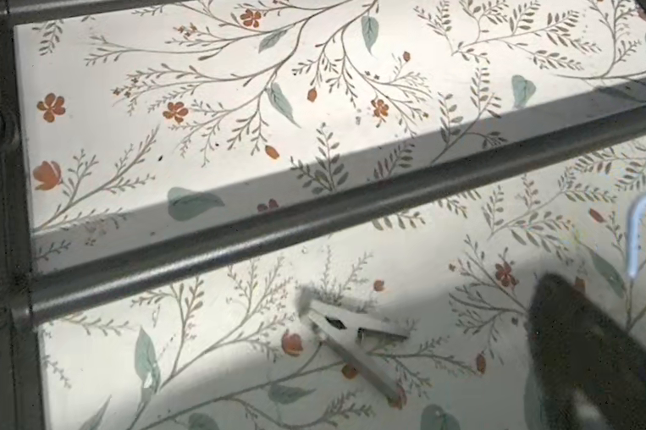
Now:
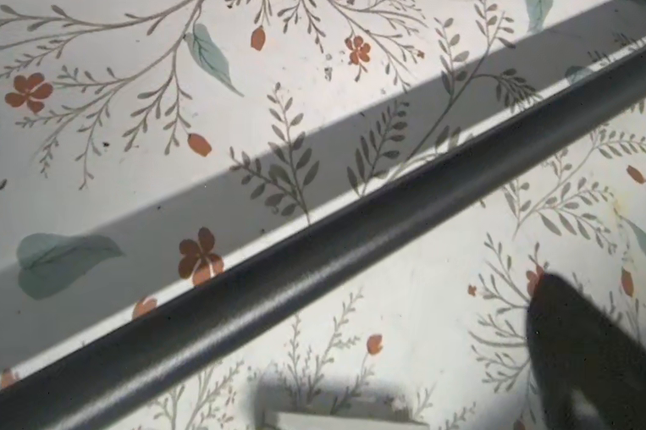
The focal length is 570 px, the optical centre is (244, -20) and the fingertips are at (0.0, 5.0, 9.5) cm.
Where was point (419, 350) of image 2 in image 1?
[410, 295]
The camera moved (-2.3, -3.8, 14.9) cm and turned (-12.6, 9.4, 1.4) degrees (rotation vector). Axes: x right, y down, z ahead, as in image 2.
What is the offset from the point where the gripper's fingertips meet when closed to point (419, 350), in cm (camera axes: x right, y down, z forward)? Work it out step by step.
Same point in image 1: (410, 295)
Lens distortion: small
With the camera's turn undone = (410, 295) rotated by (12.6, -9.4, -1.4) degrees = (308, 137)
Disparity in y = 137 - 350 = -213 px
Pixels from centre = 137 - (-20) = 157 px
Depth = (focal length · move down - pixels from centre · move ahead) / disparity = (570 · (-3.8) - 157 · 14.9) / (-213) = (-2166 - 2339.3) / (-213) = -4505.3 / (-213) = 21.2 cm
Right of the camera ≈ 6.5 cm
Down from the camera ≈ 12.9 cm
From the fingertips = (right, down, depth) - fingertips = (6.5, 12.9, 21.2) - (0.0, 5.0, 9.5) = (6.5, 7.9, 11.7) cm
Between the fingers? no
